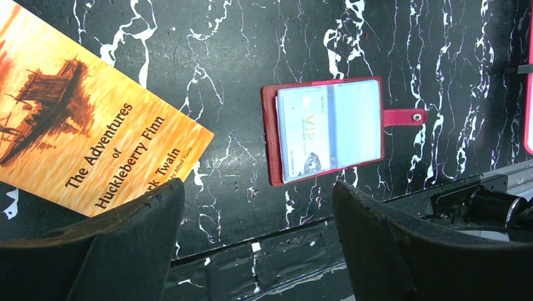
### Along the gripper's forward direction, how far do the fingertips have left to the red card holder @ [410, 117]?
A. 10 centimeters B. 17 centimeters C. 49 centimeters D. 29 centimeters
B

### side-to-side offset of the pale credit card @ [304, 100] from fingertips
A. left: 5 centimeters B. right: 5 centimeters
B

### If the gripper moves 10 centimeters in the direction it points, is it still short of the orange booklet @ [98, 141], or not?
A. Yes B. No
B

### The gripper must shift which way to line up with the red card holder @ [410, 117], left or right?
A. left B. right
B

### The orange booklet - right of the hand or not?
A. Yes B. No
B

### The pale credit card: how far in front of the fingers, along the direction the hand points?
A. 26 centimeters B. 14 centimeters
B

